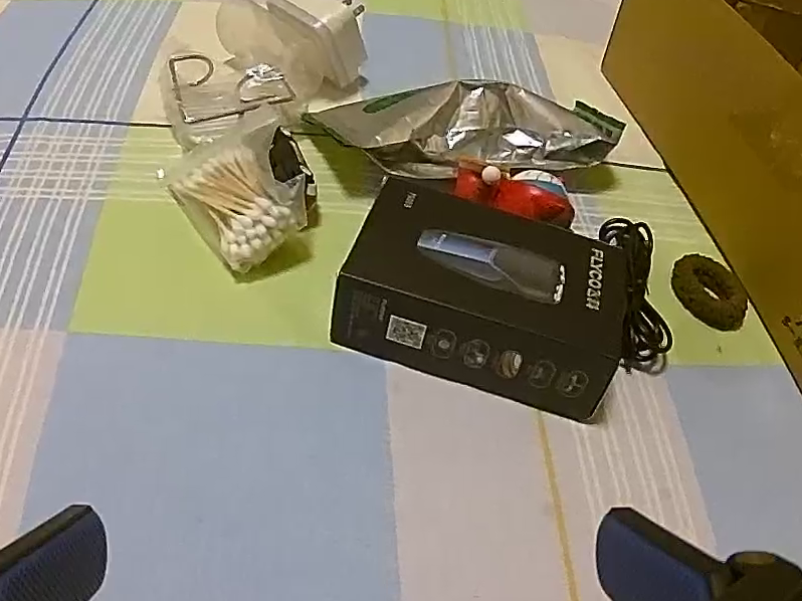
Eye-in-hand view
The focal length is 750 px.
Answer: to be horizontally centred in the photo, the small red toy moves left.
Toward the small red toy near (x=536, y=194), the black product box near (x=458, y=289) needs a camera-frame move of 49 mm right, 53 mm up and 59 mm forward.
